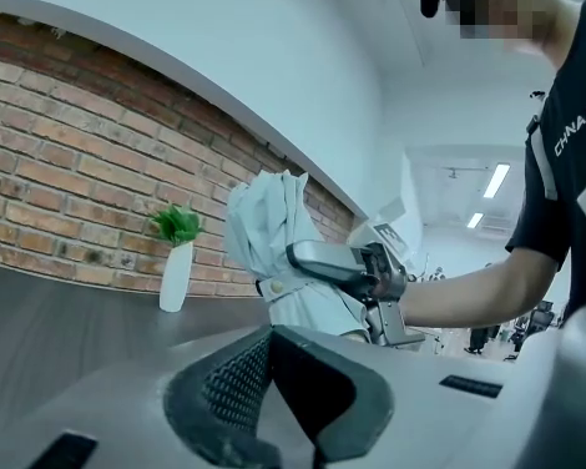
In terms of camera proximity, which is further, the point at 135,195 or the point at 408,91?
the point at 408,91

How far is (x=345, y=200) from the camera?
4.029 ft

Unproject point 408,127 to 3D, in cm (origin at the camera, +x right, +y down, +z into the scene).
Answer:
(106.6, -96.2, 146.9)

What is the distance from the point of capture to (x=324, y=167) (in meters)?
0.915

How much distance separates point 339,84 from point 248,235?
50.61 inches

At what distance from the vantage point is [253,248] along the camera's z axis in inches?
7.38

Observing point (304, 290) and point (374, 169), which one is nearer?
point (304, 290)

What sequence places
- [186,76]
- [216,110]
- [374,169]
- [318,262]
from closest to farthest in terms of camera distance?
1. [318,262]
2. [186,76]
3. [216,110]
4. [374,169]

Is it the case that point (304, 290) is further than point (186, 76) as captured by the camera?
No

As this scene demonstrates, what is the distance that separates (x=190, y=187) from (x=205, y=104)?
311 millimetres

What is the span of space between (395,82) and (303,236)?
8.038 feet

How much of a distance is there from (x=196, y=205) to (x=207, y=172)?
0.122 metres

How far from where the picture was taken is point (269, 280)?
0.187 meters

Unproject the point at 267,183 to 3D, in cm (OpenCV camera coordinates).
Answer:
(-2.8, -5.6, 20.3)

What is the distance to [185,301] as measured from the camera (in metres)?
0.540

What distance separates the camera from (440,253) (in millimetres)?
4340

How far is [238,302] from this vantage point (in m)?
0.699

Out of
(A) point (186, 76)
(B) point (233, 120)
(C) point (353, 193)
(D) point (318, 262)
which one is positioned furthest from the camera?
(C) point (353, 193)

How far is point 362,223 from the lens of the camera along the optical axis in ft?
4.961

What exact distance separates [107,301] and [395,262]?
61.9 centimetres

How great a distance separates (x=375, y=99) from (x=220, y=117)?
1.637 m

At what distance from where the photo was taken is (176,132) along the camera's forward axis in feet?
1.621

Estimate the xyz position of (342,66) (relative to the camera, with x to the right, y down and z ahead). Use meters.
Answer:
(0.356, -1.122, 1.014)
